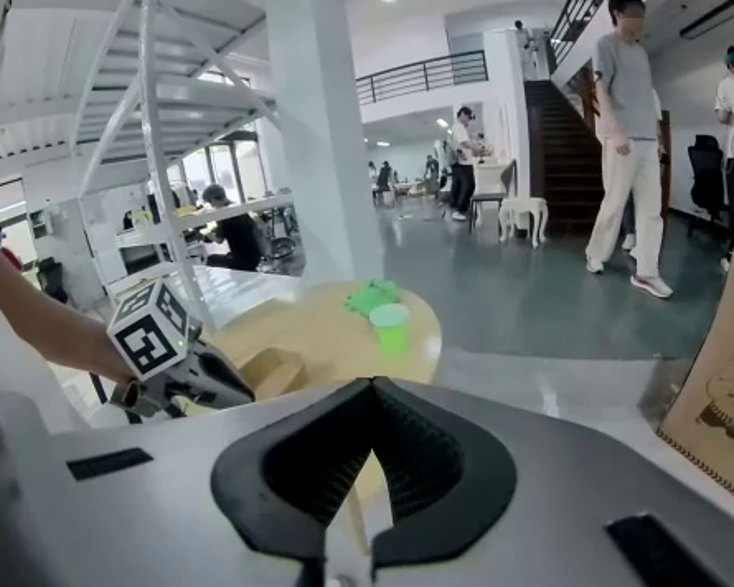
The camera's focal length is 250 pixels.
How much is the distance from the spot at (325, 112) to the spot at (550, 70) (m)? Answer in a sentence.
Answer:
Taking depth into account, the spot at (325, 112) and the spot at (550, 70) are 6.263 m apart.
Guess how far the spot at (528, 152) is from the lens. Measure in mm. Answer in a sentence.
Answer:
From the lens, the spot at (528, 152) is about 1901 mm away.
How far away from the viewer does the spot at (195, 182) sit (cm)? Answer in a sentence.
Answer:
Measured from the camera, the spot at (195, 182) is 435.0 cm away.
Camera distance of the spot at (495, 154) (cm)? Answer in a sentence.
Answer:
Relative to the camera, the spot at (495, 154) sits at a depth of 288.1 cm.
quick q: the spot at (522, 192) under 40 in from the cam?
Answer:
no
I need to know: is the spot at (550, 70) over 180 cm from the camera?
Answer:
yes
